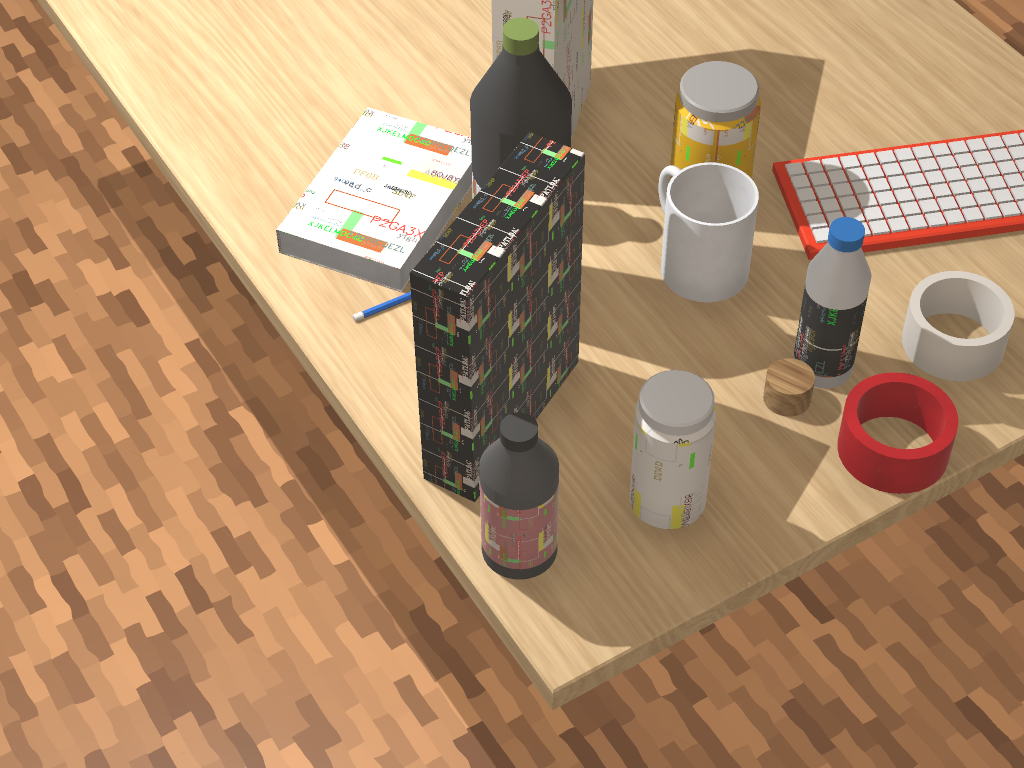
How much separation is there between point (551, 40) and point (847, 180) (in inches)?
13.67

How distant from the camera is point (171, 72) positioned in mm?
1996

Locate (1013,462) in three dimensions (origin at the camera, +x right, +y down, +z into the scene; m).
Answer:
(0.682, 0.107, 2.537)

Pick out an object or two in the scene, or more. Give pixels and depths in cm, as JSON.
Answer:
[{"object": "bottle", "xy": [519, 500], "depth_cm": 148.1}]

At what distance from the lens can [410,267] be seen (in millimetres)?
1787

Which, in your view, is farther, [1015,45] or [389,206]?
[1015,45]

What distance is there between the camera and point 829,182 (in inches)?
73.13

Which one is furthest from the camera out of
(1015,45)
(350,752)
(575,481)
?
(1015,45)

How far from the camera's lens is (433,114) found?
1949 millimetres

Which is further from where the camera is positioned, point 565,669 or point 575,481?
point 575,481

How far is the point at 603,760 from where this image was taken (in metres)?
2.244

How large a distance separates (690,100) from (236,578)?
100.2 centimetres

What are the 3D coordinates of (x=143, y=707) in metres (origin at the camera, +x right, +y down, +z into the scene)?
(-0.453, 0.398, 2.295)

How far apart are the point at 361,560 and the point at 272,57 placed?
2.376 ft

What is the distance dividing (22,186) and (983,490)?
1519 mm

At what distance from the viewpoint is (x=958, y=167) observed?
73.65 inches

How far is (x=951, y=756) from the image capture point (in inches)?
88.36

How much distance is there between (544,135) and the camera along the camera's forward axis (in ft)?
5.202
